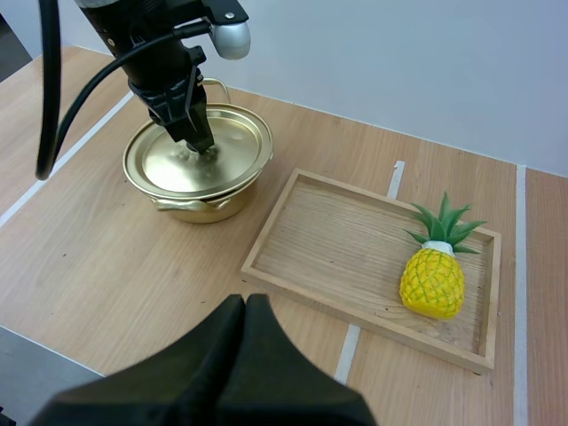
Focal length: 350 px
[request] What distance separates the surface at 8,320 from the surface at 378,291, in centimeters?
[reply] 39.4 cm
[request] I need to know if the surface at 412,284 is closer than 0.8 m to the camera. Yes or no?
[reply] Yes
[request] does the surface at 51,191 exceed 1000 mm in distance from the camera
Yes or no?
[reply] No
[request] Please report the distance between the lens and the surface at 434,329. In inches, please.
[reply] 13.9 in
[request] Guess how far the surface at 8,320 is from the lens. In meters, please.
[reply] 0.360 m
